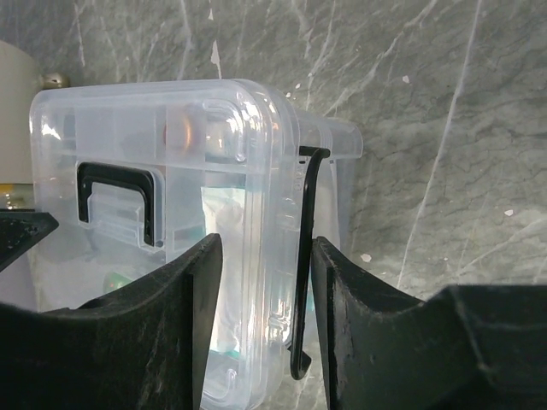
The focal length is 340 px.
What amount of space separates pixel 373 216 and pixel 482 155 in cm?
8.1

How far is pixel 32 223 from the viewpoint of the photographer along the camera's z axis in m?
0.23

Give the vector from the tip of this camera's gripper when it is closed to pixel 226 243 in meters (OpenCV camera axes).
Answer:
(-0.022, 0.002, 0.008)

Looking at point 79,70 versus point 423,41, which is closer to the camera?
point 423,41

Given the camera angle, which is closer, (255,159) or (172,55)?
(255,159)

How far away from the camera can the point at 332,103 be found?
25.8 cm

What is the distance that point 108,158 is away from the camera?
0.20 m

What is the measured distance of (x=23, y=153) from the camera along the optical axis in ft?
1.27

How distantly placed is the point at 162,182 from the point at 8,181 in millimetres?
303

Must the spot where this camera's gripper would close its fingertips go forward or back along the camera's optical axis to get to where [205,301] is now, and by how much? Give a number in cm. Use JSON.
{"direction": "back", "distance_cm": 3.1}

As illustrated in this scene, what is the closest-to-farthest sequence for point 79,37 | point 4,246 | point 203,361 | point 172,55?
point 203,361
point 4,246
point 172,55
point 79,37

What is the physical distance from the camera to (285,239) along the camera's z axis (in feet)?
0.49

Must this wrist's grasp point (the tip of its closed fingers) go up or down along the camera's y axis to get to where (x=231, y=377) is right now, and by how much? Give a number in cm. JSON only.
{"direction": "down", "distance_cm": 7.2}

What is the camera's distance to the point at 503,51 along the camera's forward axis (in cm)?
19.7

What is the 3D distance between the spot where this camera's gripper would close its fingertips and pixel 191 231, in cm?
4.6

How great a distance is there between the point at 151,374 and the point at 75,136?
0.20 m

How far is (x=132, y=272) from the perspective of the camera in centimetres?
20.2

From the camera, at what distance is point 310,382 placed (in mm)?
296

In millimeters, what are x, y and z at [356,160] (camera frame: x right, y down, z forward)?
(58, -32, 252)

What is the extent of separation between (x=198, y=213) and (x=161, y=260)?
3.9 cm

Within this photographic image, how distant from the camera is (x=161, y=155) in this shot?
172mm

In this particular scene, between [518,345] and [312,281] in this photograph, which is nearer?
[518,345]

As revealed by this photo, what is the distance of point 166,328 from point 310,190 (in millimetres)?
90

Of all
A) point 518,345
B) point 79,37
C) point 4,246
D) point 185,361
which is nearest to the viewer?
point 518,345

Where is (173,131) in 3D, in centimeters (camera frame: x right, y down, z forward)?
(-5.3, -3.6, 16.6)

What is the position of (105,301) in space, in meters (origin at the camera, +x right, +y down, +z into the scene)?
(-0.040, 0.023, 0.077)

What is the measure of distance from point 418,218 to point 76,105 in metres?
0.24
